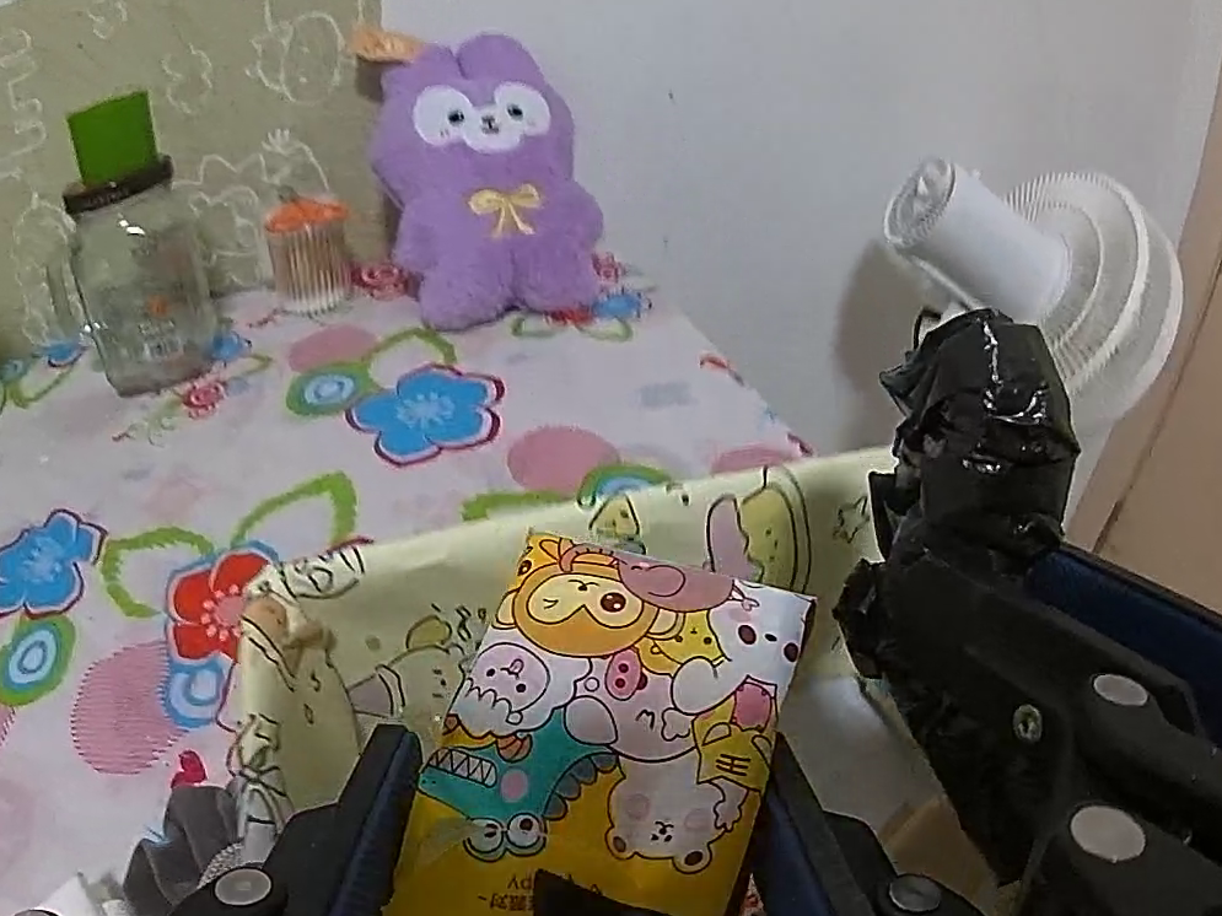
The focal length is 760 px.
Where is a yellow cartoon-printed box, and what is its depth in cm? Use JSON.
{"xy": [609, 729], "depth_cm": 10.3}
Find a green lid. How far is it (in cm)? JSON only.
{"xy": [118, 130], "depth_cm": 32.3}
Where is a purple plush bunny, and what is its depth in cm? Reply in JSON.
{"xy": [473, 136], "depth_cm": 42.4}
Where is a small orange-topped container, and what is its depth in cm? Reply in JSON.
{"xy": [308, 231], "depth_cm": 44.9}
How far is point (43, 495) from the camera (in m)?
0.350
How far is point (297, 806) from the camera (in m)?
0.133
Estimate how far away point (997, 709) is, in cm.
8.5
